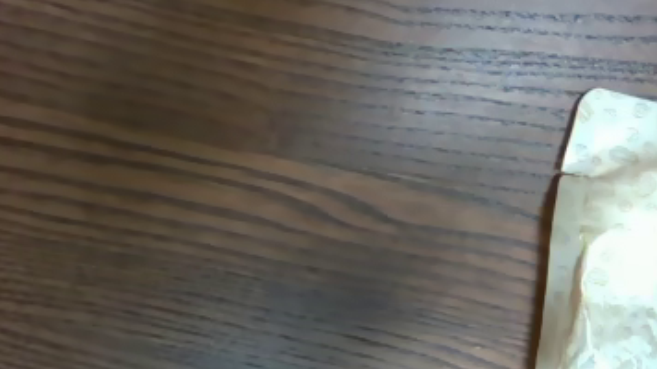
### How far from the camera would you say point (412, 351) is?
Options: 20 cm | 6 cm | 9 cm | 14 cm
20 cm

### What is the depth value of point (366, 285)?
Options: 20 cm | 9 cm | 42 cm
20 cm

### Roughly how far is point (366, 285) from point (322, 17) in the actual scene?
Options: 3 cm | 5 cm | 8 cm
8 cm

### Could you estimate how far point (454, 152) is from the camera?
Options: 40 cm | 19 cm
19 cm

